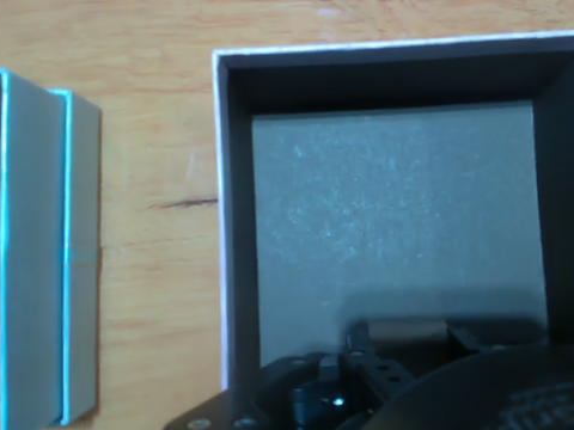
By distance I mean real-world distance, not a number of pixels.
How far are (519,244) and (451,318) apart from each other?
0.049 meters

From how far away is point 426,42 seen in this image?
19.8cm

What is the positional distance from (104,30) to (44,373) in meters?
0.173

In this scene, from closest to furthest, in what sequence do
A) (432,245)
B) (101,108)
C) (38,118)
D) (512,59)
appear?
(512,59)
(38,118)
(432,245)
(101,108)

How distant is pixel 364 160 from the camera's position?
0.269 metres

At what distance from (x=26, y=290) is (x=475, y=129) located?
8.43 inches

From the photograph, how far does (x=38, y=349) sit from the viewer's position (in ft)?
0.758

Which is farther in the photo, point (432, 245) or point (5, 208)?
point (432, 245)

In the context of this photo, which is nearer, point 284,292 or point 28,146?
point 28,146

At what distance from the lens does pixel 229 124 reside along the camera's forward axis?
218 millimetres

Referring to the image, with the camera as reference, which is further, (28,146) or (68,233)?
(68,233)

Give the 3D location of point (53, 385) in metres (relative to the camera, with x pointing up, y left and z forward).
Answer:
(-0.074, 0.101, 0.241)

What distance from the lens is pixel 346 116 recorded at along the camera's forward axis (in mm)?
271

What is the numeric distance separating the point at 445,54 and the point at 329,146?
0.081 meters

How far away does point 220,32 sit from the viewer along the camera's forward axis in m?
0.286

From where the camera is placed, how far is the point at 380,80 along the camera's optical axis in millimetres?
231

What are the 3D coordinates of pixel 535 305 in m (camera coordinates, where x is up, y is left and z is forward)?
(-0.044, -0.121, 0.258)

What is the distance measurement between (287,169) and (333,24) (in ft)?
0.263

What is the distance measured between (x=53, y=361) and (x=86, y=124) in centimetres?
11.2

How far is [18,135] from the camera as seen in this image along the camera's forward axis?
0.715 ft

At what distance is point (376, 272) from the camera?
0.266 metres

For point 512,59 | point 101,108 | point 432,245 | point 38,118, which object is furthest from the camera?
point 101,108

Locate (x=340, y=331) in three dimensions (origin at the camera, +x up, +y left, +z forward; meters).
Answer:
(-0.058, -0.026, 0.266)
